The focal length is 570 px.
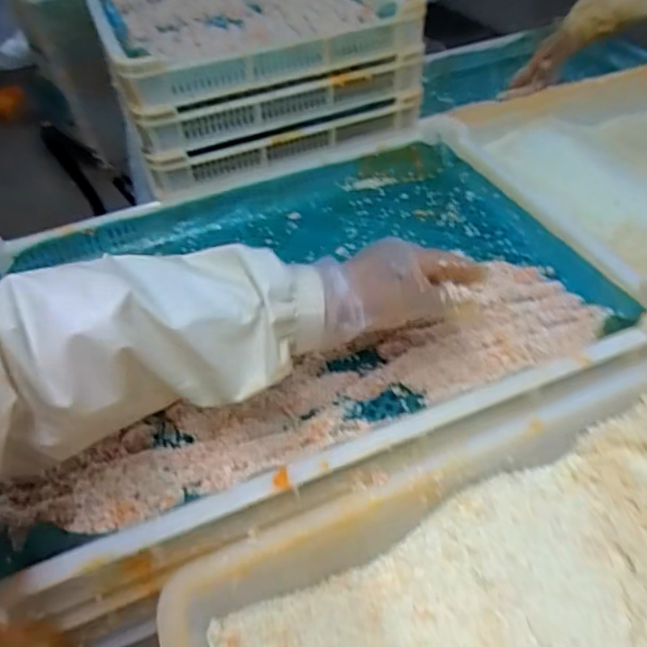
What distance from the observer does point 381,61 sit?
0.761m

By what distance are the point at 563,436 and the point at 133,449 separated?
348 millimetres

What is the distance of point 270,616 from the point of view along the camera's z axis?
0.449m

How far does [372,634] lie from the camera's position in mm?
446

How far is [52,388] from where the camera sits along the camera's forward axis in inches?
13.16

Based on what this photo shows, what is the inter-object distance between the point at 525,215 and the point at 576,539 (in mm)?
340

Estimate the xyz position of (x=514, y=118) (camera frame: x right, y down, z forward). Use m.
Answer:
(0.300, -0.323, 0.861)

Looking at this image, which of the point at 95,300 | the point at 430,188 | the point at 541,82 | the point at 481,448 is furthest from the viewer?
the point at 541,82

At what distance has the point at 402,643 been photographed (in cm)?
44.3

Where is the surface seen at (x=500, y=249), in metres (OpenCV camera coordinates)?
(0.194, -0.082, 0.615)

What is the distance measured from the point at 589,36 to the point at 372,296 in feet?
3.197

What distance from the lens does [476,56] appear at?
1.248 m

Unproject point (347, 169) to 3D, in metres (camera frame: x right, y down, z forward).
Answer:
(0.031, -0.198, 0.712)

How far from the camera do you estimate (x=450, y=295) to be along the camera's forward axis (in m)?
0.423

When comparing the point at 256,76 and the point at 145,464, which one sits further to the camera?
the point at 256,76

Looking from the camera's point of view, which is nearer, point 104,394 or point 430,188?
point 104,394

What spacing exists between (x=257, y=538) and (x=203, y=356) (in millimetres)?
139

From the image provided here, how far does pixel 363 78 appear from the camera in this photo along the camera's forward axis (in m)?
0.765

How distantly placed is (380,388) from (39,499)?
0.273m

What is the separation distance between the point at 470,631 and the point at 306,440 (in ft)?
0.602

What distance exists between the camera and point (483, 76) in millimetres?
1259

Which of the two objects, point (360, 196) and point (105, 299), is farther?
point (360, 196)

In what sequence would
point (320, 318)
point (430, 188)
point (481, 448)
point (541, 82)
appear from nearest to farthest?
point (320, 318) < point (481, 448) < point (430, 188) < point (541, 82)
